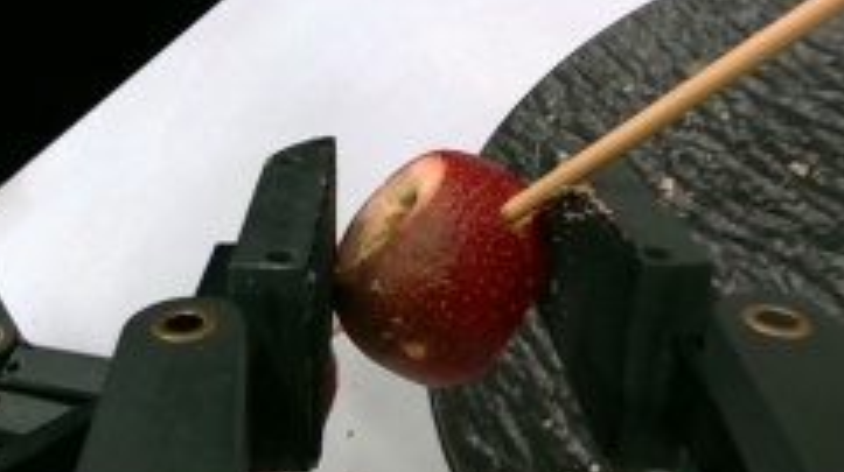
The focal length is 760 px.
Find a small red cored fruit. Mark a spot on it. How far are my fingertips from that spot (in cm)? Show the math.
Where the fingertips would meet: at (444, 204), depth ~ 11.2 cm
Small red cored fruit: at (439, 267), depth ~ 8.7 cm
Forward = object depth - fingertip depth = 8.7 - 11.2 = -2.5 cm
Right of the fingertips ~ -0.2 cm
Down from the fingertips ~ 0.6 cm
Distance = sqrt(forward**2 + right**2 + down**2) = sqrt((-2.5)**2 + (-0.2)**2 + 0.6**2) = 2.6 cm
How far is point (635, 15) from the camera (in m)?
0.244
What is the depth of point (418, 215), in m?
0.090
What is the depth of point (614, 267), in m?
0.076
